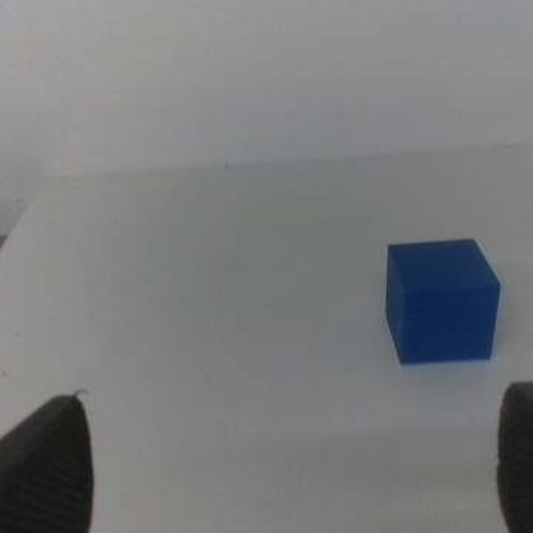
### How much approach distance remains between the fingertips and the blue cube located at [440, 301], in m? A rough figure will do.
0.22 meters

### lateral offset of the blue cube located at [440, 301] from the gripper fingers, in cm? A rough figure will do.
8 centimeters right

